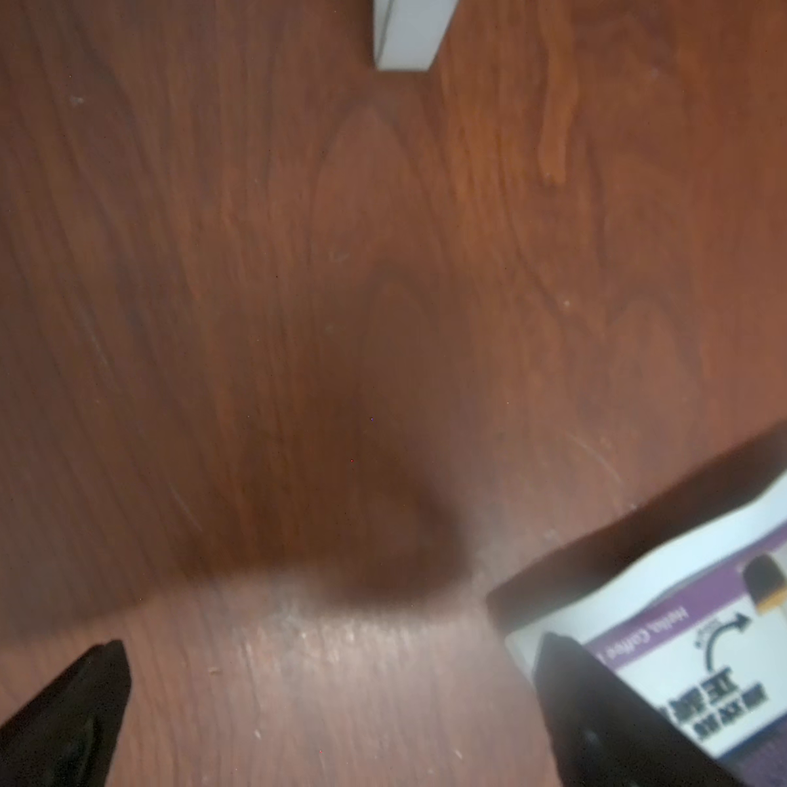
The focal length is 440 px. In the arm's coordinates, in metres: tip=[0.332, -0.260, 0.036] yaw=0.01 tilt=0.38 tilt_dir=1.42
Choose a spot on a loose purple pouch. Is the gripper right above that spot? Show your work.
Loose purple pouch: pixel (779, 647)
Spot straight below the gripper: (331, 600)
Offset right in the picture ≈ 0.124 m
Offset up in the picture ≈ -0.015 m
Picture right, in the arm's axes = (cos(yaw), sin(yaw)) = (cos(0.01), sin(0.01)) = (1.000, 0.010)
Picture up, in the arm's axes = (-sin(yaw), cos(yaw)) = (-0.010, 1.000)
Move = offset right × picture right + offset up × picture up = 0.124 × (1.000, 0.010) + (-0.015) × (-0.010, 1.000) = (0.124, -0.014) m
Target = tip + move = (0.332, -0.260) + (0.124, -0.014) = (0.456, -0.274) m
Length of the move = √(0.124² + (-0.014)²) = 0.125 m
Lined up (within 0.02 m)? 0.125 ≥ 0.02, so no
